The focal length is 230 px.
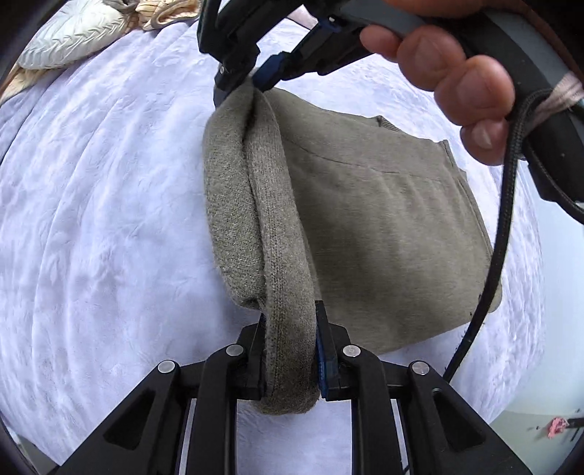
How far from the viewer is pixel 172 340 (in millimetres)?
182

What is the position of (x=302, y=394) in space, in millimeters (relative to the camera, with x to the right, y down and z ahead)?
(3, 60, 81)

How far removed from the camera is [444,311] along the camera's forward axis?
20.0 centimetres

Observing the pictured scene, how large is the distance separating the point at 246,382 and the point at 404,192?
245 mm

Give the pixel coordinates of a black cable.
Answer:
[500,227]

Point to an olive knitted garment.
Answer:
[379, 234]

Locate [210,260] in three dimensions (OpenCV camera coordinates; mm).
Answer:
(-80, 10, 206)

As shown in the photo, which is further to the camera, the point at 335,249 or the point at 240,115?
the point at 335,249

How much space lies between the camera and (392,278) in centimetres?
19.5

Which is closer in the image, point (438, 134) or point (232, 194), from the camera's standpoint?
point (232, 194)

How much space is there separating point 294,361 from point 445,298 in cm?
20.7

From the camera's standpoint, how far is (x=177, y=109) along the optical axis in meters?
0.236

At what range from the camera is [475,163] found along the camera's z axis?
360mm

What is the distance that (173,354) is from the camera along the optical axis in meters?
0.178

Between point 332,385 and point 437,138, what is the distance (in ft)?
1.526

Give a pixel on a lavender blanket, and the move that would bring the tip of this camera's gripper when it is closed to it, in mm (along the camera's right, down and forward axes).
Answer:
(102, 204), offset (-224, -88, 58)

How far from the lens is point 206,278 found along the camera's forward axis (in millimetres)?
202

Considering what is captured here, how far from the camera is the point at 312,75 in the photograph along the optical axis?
299mm

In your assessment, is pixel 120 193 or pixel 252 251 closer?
pixel 252 251

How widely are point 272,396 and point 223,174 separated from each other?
9.7 cm
